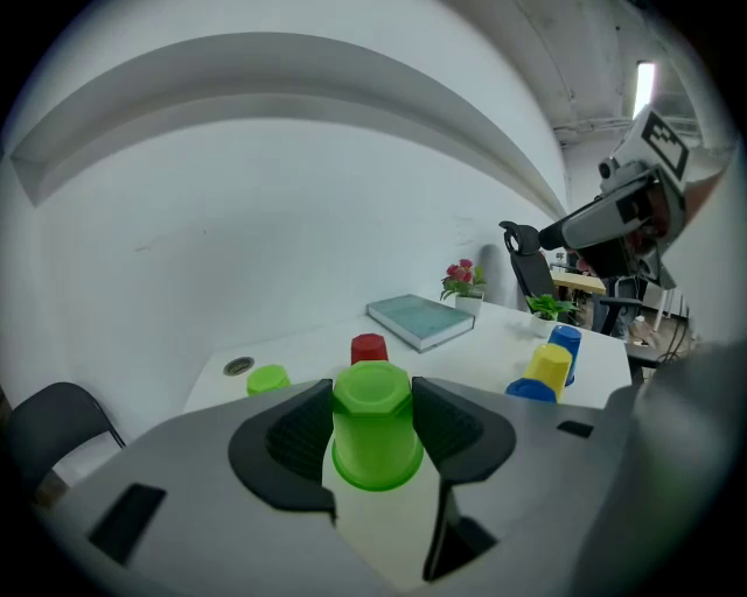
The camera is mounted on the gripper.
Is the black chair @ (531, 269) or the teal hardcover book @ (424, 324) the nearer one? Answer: The teal hardcover book.
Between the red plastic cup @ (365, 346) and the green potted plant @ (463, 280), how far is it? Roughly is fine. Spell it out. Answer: Thirty-one centimetres.
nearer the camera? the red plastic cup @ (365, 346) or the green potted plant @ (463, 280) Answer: The red plastic cup.
